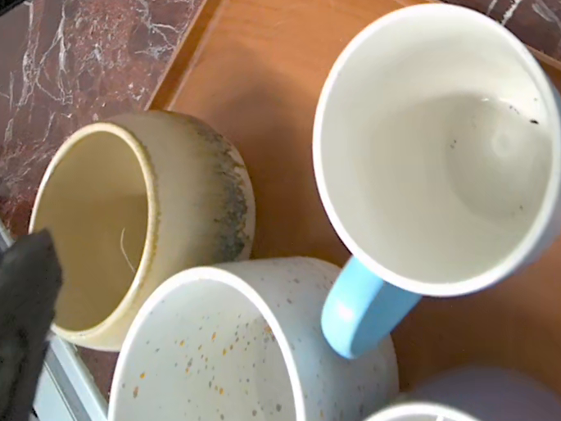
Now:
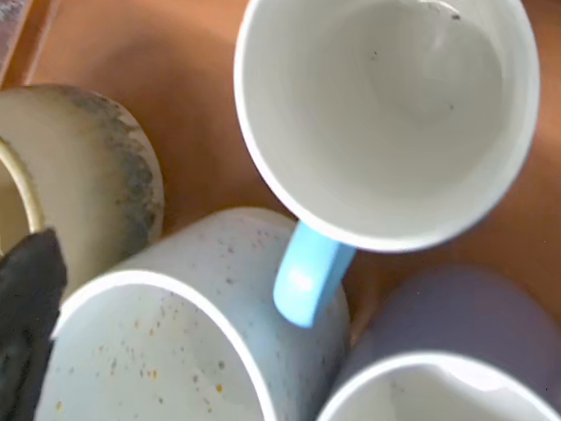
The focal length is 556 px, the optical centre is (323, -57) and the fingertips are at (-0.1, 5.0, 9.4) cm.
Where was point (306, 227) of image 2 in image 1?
[356, 261]
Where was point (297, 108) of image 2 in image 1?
[366, 167]
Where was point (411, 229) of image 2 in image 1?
[439, 278]
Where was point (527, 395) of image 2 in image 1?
out of view
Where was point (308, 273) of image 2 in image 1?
[351, 304]
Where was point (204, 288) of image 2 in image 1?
[267, 298]
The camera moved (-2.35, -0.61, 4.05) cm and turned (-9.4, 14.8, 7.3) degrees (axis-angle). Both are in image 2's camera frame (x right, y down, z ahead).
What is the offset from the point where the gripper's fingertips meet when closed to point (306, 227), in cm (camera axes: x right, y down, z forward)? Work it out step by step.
Match in image 1: (356, 261)
Lens distortion: small
Corrected for the turn = (356, 261) rotated by (9.4, -14.8, -7.3) degrees = (246, 154)
Disparity in y = 154 - 227 = -73 px
Pixels from centre = 154 - (-57) = 211 px
Depth = (focal length * move down - pixels from centre * move ahead) / disparity = (556 * (-0.61) - 211 * 4.05) / (-73) = (-339.16 - 854.55) / (-73) = -1193.71 / (-73) = 16.4 cm
Right of the camera ~ -0.5 cm
Down from the camera ~ 7.8 cm
Offset = (right, down, depth) - fingertips = (-0.5, 7.8, 16.4) - (-0.1, 5.0, 9.4) = (-0.4, 2.8, 7.0) cm
Is that point where the fingertips would close? no
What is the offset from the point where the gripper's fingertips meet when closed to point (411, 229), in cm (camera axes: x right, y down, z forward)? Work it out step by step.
Match in image 1: (439, 278)
Lens distortion: small
Corrected for the turn = (439, 278) rotated by (9.4, -14.8, -7.3) degrees = (322, 150)
Disparity in x = 322 - 411 = -89 px
Pixels from centre = 322 - 323 = -1 px
Depth = (focal length * move right - pixels from centre * move ahead) / disparity = (556 * (-2.35) - (-1) * 4.05) / (-89) = (-1306.6 - (-4.05)) / (-89) = -1302.55 / (-89) = 14.6 cm
Right of the camera ~ 2.3 cm
Down from the camera ~ 7.1 cm
Offset = (right, down, depth) - fingertips = (2.3, 7.1, 14.6) - (-0.1, 5.0, 9.4) = (2.4, 2.1, 5.2) cm
Is that point where the fingertips would close? no
